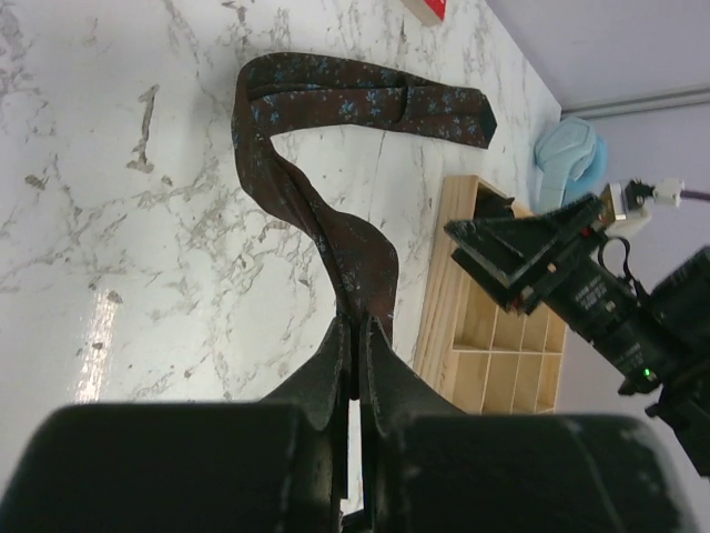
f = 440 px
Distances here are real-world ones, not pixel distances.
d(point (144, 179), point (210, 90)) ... 0.09 meters.
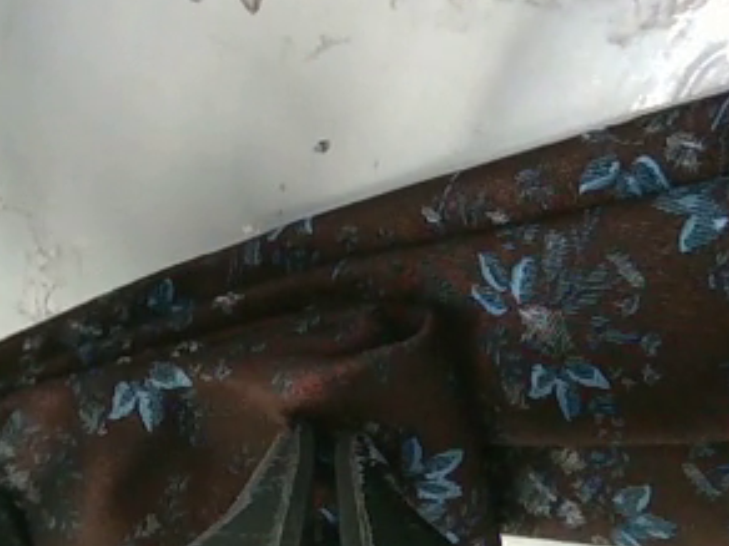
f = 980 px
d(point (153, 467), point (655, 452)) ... 0.07 meters.
